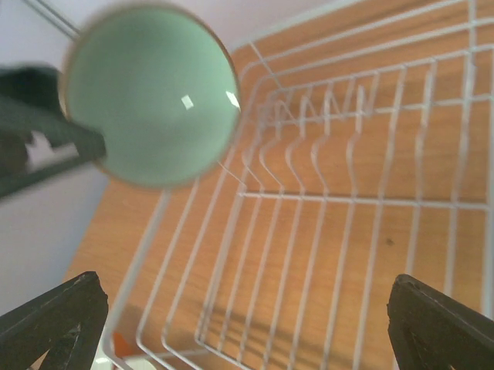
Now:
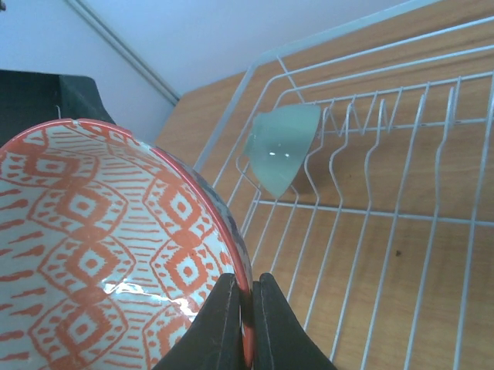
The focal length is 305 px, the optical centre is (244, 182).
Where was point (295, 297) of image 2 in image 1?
[286, 291]
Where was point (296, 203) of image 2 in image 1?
[282, 194]
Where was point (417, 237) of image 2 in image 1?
[403, 224]
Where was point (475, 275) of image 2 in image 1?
[461, 258]
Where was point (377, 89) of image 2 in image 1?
[353, 71]
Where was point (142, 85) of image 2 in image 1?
hidden
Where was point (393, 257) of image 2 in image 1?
[380, 245]
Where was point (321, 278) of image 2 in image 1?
[311, 271]
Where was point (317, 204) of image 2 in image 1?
[303, 194]
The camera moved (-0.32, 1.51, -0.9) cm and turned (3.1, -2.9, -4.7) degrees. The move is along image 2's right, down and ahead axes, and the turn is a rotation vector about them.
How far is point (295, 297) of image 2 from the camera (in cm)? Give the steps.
Same point in image 1: (286, 291)
Lens distortion: small
With the camera's turn undone = (286, 291) rotated by (-3.1, 2.9, 4.7) degrees = (293, 315)
Parallax in y = 315 − 297 = 18 px
Pixels from centre = 315 − 182 = 133 px
Depth = (focal length × move down − pixels from centre × move ahead) ÷ parallax = (305 × 1.51 − 133 × (-0.9)) ÷ 18 = (460.55 − (-119.7)) ÷ 18 = 580.25 ÷ 18 = 32.2 cm
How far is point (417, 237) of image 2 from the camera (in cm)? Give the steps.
Same point in image 1: (403, 224)
Lens distortion: small
With the camera's turn undone = (403, 224) rotated by (-3.1, 2.9, 4.7) degrees = (420, 256)
Parallax in y = 256 − 237 = 19 px
Pixels from centre = 256 − 182 = 74 px
Depth = (focal length × move down − pixels from centre × move ahead) ÷ parallax = (305 × 1.51 − 74 × (-0.9)) ÷ 19 = (460.55 − (-66.6)) ÷ 19 = 527.15 ÷ 19 = 27.7 cm
